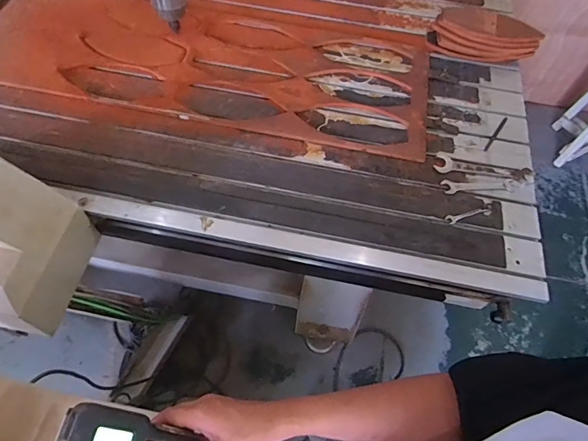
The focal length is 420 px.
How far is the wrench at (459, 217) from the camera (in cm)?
100.4
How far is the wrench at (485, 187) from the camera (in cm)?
105.1
